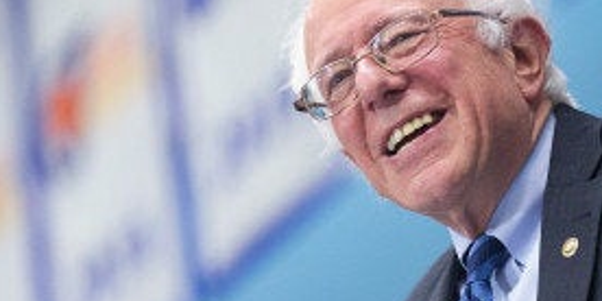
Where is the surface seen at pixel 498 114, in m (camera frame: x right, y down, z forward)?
(0.24, -0.04, 4.75)

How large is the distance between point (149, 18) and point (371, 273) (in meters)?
1.45

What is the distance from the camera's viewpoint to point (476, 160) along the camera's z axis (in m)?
4.67

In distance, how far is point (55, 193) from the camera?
9.39m

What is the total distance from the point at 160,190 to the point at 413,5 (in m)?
3.93

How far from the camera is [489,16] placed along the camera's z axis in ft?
16.4

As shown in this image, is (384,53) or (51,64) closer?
(384,53)

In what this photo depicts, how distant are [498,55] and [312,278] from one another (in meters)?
3.26

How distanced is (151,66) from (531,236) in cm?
444

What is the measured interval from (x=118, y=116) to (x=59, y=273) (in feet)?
1.31

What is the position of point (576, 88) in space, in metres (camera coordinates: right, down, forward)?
(0.51, -0.12, 7.24)

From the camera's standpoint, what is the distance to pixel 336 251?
7998mm

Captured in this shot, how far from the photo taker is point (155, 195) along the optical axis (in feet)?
29.0

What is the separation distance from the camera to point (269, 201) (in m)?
8.34

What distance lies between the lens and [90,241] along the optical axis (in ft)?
29.8

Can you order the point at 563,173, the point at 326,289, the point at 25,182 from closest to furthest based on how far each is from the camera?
the point at 563,173 → the point at 326,289 → the point at 25,182

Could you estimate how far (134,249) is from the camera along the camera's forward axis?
8.85 meters

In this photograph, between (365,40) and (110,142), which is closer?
(365,40)

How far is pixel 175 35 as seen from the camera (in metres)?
8.92

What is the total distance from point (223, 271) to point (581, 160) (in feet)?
13.2

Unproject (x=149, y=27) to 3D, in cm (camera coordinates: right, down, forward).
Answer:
(-35, -29, 909)

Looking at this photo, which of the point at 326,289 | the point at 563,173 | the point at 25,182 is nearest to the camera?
the point at 563,173

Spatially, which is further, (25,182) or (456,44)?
(25,182)
